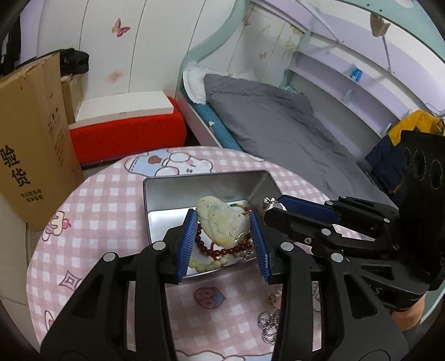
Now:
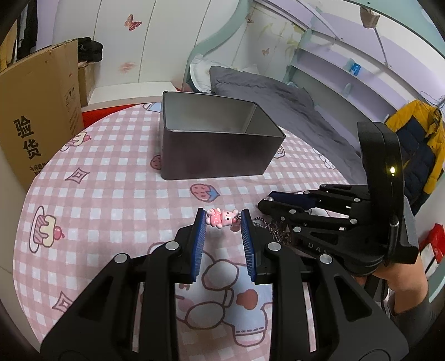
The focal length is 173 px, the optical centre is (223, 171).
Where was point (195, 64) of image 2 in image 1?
[188, 71]
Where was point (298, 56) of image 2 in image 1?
[296, 60]
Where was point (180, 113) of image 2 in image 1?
[169, 195]
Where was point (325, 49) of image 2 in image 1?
[325, 53]
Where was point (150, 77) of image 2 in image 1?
[141, 87]
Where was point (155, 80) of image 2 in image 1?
[146, 89]
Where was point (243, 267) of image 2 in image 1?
[247, 356]
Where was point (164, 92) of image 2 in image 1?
[143, 180]
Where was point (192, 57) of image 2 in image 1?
[185, 64]
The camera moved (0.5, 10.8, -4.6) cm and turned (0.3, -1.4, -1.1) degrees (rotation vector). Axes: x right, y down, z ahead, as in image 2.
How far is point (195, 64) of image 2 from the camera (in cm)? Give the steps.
Match in image 1: (188, 71)
Lens distortion: too large to triangulate
Depth by eye ≈ 113.2 cm
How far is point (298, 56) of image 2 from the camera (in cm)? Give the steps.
Match in image 1: (296, 60)
Lens distortion: too large to triangulate
Depth by eye ≈ 146.5 cm
